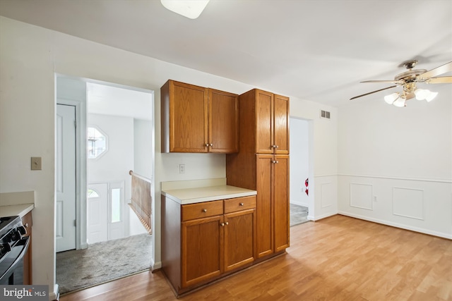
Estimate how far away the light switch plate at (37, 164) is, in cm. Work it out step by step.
Edge pixels: (36, 156), (36, 170)
Actual size: about 12.5 cm
Apparent size = 170 - 156 = 14 px
Focal length: about 200 px
Depth = focal length * actual size / apparent size = 200 * 12.5 / 14 = 178.6 cm
